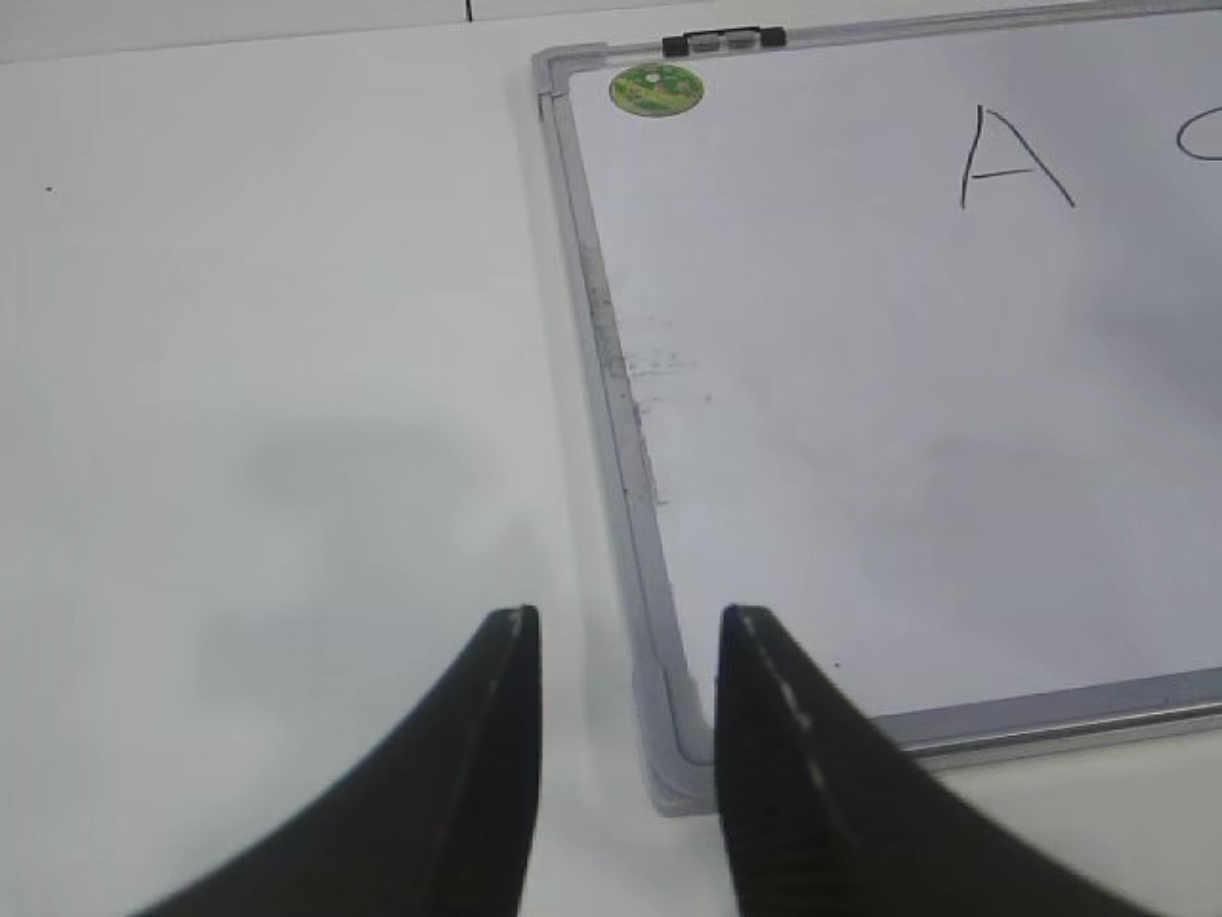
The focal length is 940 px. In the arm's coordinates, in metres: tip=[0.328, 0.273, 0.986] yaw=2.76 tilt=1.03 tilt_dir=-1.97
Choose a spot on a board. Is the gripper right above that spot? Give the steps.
Board: pixel (898, 285)
Spot straight below the gripper: below the picture
Gap right in the picture ≈ 0.136 m
Gap up in the picture ≈ 0.276 m
Picture right, in the arm's axes = (cos(yaw), sin(yaw)) = (cos(2.76), sin(2.76)) = (-0.928, 0.372)
Picture up, in the arm's axes = (-sin(yaw), cos(yaw)) = (-0.372, -0.928)
Move = gap right × picture right + gap up × picture up = 0.136 × (-0.928, 0.372) + 0.276 × (-0.372, -0.928) = (-0.229, -0.206) m
New position = tip + move = (0.328, 0.273) + (-0.229, -0.206) = (0.099, 0.067) m
Distance to move = √((-0.229)² + (-0.206)²) = 0.308 m
Lined up (within 0.02 m)? 0.308 ≥ 0.02, so no
